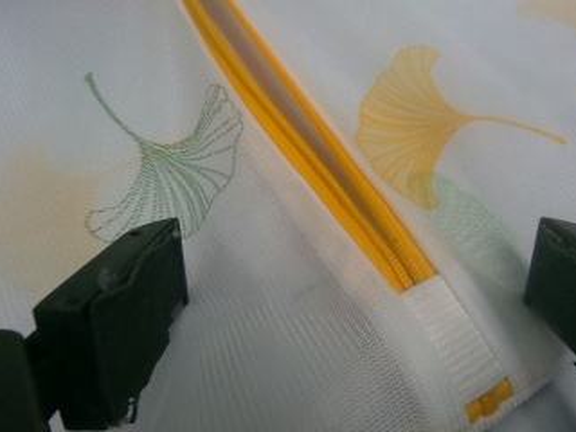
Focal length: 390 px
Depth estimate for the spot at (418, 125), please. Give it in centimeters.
11.7

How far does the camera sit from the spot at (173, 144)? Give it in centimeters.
12.0

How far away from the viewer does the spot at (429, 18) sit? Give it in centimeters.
13.7

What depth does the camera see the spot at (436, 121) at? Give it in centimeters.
11.7

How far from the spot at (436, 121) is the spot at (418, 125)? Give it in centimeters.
0.6

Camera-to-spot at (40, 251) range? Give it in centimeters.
10.9

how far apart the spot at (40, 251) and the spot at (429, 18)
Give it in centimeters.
14.4

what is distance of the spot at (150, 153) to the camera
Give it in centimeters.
12.0

